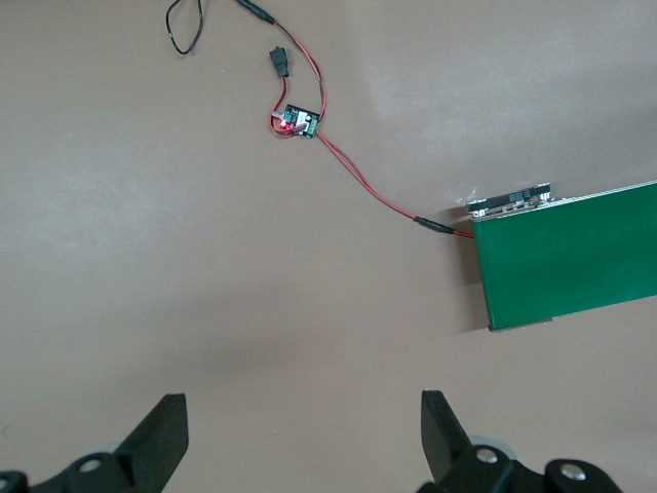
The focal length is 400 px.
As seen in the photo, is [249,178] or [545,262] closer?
[545,262]

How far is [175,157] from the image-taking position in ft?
1.901

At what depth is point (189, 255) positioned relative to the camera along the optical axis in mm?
600

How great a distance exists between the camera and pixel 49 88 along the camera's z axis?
569mm

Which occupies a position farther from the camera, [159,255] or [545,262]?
[159,255]

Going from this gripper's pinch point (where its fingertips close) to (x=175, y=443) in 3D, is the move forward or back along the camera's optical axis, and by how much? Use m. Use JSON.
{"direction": "back", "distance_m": 0.026}

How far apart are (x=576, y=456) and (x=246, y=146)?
70.9 cm

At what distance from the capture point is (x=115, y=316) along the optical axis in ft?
2.024

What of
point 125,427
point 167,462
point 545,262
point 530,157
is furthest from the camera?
point 125,427

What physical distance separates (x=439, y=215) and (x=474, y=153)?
0.100m

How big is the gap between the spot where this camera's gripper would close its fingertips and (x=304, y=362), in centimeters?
47.1

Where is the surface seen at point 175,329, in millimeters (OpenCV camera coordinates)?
(-244, 122, 617)

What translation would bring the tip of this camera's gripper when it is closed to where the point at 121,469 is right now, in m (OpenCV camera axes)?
(-0.045, -0.005, -0.061)

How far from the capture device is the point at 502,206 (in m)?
0.524

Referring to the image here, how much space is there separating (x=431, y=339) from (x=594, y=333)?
0.820 feet

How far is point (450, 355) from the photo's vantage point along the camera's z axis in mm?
614

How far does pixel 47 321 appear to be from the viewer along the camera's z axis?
24.44 inches

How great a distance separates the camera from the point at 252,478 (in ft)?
2.139

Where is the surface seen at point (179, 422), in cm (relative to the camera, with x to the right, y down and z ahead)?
(-5.5, 6.2, 14.4)

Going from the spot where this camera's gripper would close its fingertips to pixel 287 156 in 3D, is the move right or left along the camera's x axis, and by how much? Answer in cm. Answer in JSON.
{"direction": "left", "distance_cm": 5.3}

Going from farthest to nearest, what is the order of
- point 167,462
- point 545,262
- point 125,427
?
point 125,427 → point 545,262 → point 167,462

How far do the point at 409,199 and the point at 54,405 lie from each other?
653 millimetres

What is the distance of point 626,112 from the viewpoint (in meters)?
0.556

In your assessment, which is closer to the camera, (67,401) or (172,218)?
(172,218)

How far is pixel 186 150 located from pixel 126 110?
10.2 centimetres

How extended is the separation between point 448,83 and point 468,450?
0.546 metres

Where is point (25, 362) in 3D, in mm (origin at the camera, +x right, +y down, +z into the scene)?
(-490, 178, 631)
